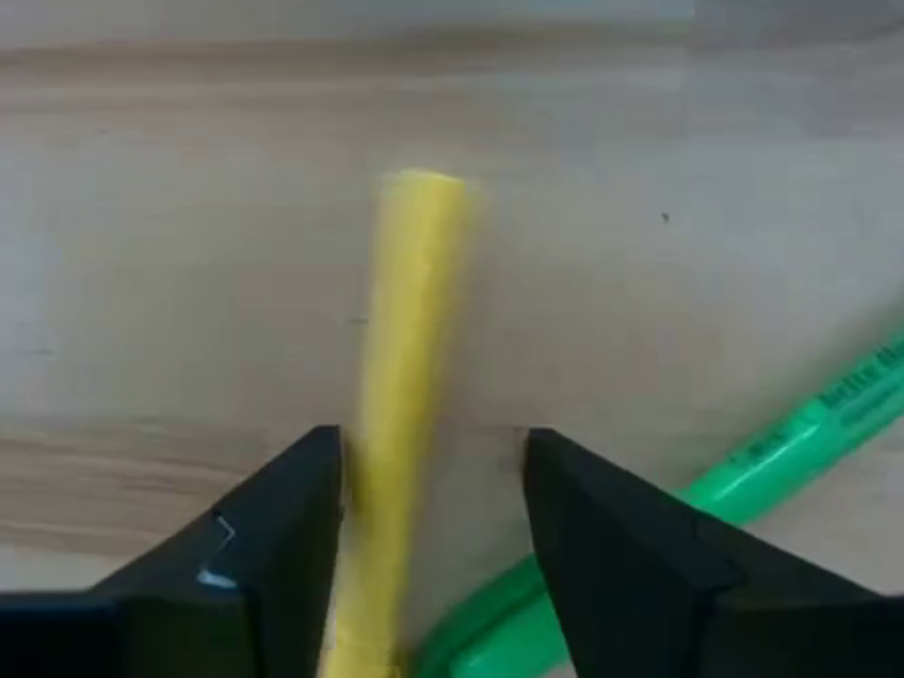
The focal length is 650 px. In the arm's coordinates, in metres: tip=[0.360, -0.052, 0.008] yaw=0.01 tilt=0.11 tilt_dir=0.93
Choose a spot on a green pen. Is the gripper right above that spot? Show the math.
Green pen: at (772, 467)
Where the gripper would land: (434, 454)
Gap right in the image ≈ 0.052 m
Gap up in the image ≈ 0.001 m
Image right, in the arm's axes = (cos(yaw), sin(yaw)) = (cos(0.01), sin(0.01)) = (1.000, 0.010)
Image up, in the arm's axes = (-sin(yaw), cos(yaw)) = (-0.010, 1.000)
Move = gap right × image right + gap up × image up = 0.052 × (1.000, 0.010) + 0.001 × (-0.010, 1.000) = (0.052, 0.002) m
Target = tip + move = (0.360, -0.052) + (0.052, 0.002) = (0.412, -0.050) m
Distance to move = √(0.052² + 0.002²) = 0.052 m
Lined up (within 0.02 m)? 0.052 ≥ 0.02, so no
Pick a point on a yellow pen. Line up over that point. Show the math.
Yellow pen: at (399, 357)
Where the gripper would land: (434, 454)
Gap right in the image ≈ -0.006 m
Gap up in the image ≈ 0.019 m
Image right, in the arm's axes = (cos(yaw), sin(yaw)) = (cos(0.01), sin(0.01)) = (1.000, 0.010)
Image up, in the arm's axes = (-sin(yaw), cos(yaw)) = (-0.010, 1.000)
Move = gap right × image right + gap up × image up = -0.006 × (1.000, 0.010) + 0.019 × (-0.010, 1.000) = (-0.006, 0.019) m
Target = tip + move = (0.360, -0.052) + (-0.006, 0.019) = (0.354, -0.033) m
Distance to move = √((-0.006)² + 0.019²) = 0.01992 m
Lined up to begin with (within 0.02 m)? 0.01992 < 0.02, so yes
